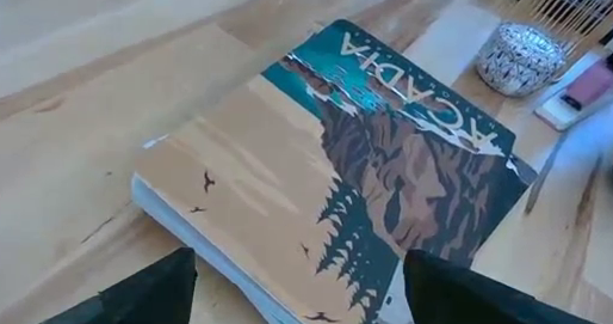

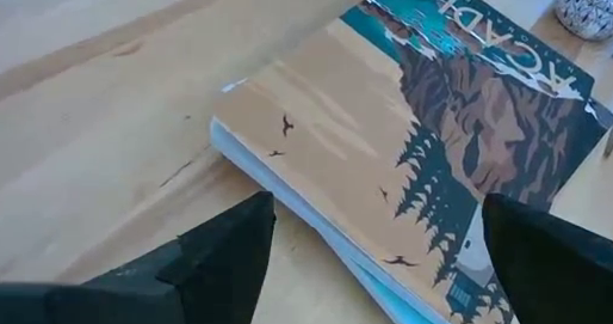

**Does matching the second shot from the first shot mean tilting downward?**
Yes.

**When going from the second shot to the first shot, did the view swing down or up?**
Up.

